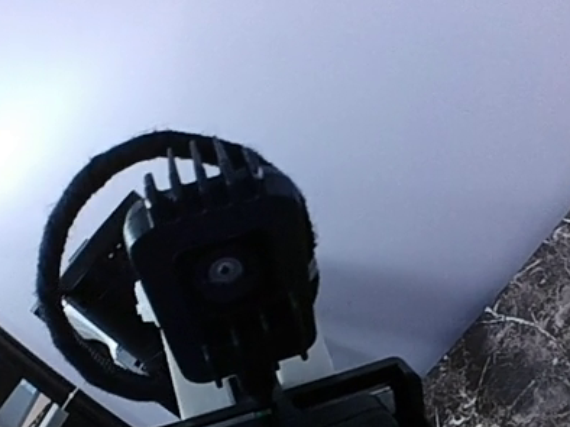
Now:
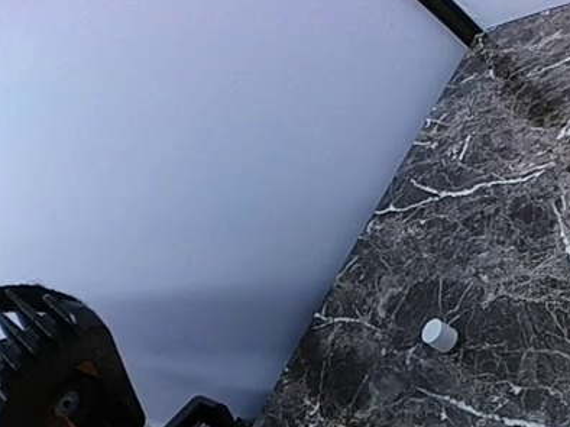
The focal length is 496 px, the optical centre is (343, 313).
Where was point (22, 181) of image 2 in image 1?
[216, 116]
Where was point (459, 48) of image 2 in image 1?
out of view
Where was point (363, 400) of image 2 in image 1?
[525, 405]
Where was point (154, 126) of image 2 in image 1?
[359, 88]
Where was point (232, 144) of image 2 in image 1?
[435, 121]
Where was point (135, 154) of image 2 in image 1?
[337, 111]
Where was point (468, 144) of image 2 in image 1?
out of view
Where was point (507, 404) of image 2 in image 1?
out of view
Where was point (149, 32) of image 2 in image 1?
out of view
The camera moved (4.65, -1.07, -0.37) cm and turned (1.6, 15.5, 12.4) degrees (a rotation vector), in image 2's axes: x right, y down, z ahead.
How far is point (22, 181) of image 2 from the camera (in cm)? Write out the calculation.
In image 1: (216, 116)
Lens distortion: too large to triangulate
Depth ≈ 51.1 cm
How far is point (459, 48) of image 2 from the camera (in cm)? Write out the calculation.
In image 1: out of view, so can't triangulate
Depth ≈ 73.3 cm
